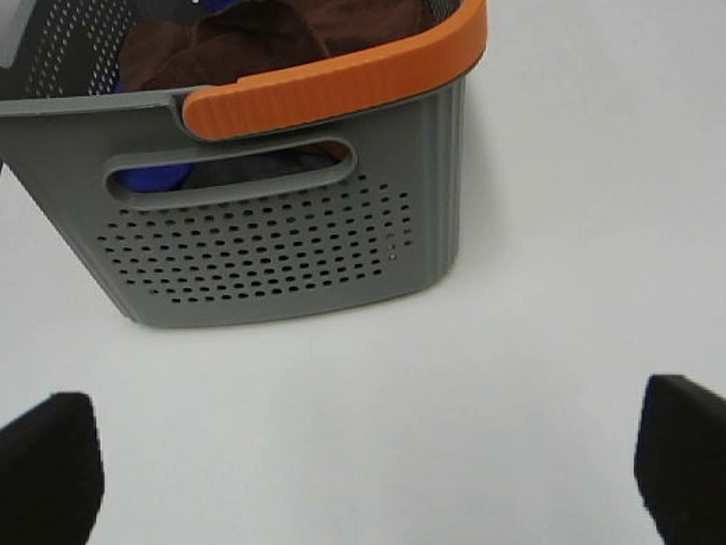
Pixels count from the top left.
What distance is the spot at (493,17) from the camera at in cm? 63.8 cm
What is the Euclidean distance between the spot at (73,78) and the spot at (624,365) in cm? 39.6 cm
Which has the larger distance to the camera, the spot at (90,246) or the spot at (60,302)? the spot at (60,302)
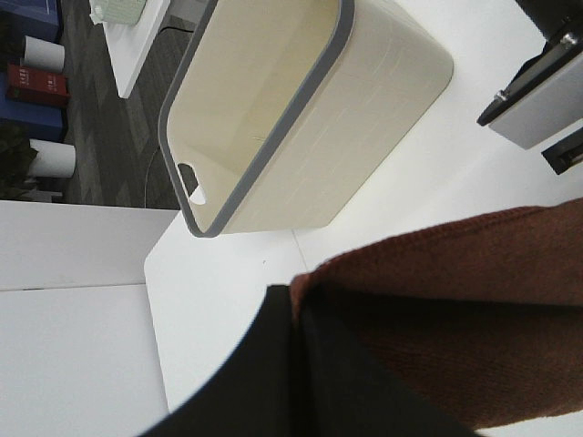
What distance is the spot at (320,146) from the camera at in cm? 52.0 cm
What is the Euclidean distance between the spot at (134,363) and the spot at (167,372) in cm? 8.3 cm
Which has the larger distance to the camera, the spot at (468,72) or the spot at (100,265)? the spot at (100,265)
